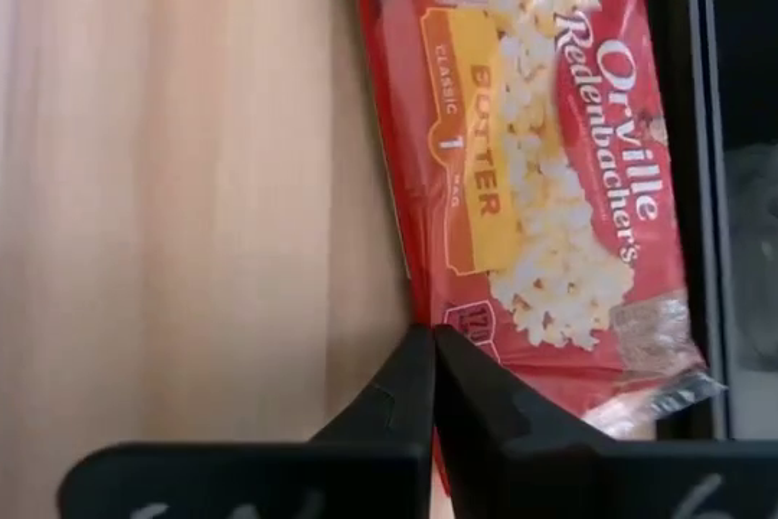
Please report the distance between the lens and the held bag at <568, 188>. A rough figure will do. Say it as you would aloud.

Five inches.

You're trying to reach the held bag at <568, 188>. Move left or right?

Right.

